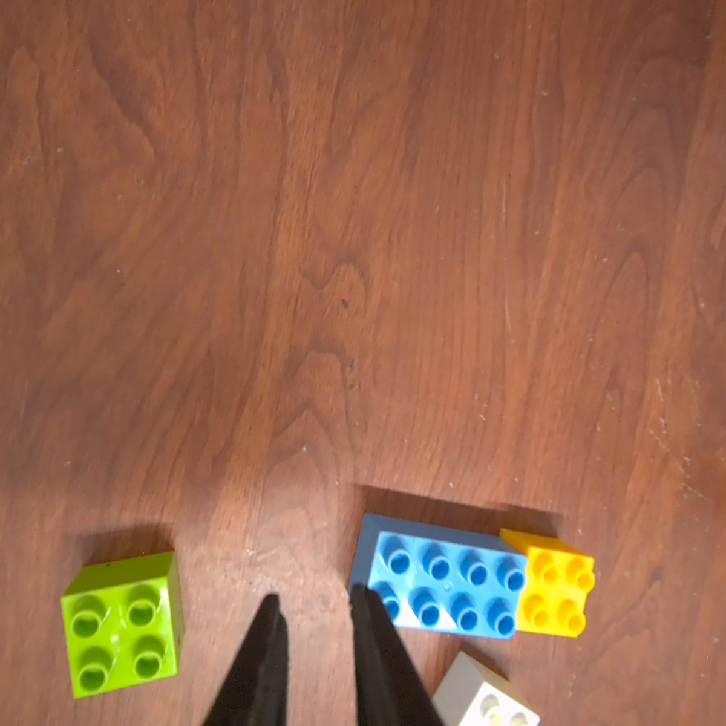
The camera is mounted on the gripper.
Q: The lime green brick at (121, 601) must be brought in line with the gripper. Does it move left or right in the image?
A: right
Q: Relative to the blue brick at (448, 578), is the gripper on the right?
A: no
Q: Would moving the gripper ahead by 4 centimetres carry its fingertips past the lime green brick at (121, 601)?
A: yes
